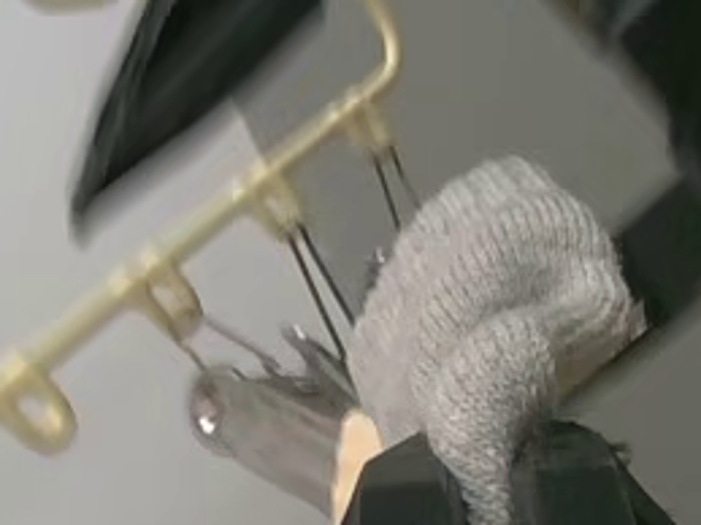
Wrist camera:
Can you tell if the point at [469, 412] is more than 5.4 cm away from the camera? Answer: Yes
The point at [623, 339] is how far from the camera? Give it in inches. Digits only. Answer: 4.1
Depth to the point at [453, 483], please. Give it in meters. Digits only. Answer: 0.085
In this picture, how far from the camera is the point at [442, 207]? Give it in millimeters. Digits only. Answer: 113
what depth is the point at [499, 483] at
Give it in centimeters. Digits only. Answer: 8.4
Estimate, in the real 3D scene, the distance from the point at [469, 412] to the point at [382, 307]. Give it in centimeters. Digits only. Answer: 2.5
